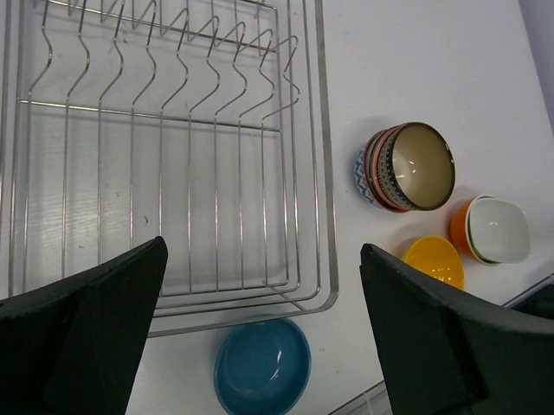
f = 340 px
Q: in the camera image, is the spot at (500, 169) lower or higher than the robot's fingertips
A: In the camera image, the spot at (500, 169) appears higher than the robot's fingertips.
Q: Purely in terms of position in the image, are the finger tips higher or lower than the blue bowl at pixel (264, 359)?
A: The finger tips are higher in the image.
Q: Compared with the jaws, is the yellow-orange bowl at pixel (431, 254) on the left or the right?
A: From what I can see, right.
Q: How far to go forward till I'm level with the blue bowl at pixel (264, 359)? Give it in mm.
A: 40 mm forward.
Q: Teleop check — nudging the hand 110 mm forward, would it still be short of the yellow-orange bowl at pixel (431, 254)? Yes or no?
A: yes
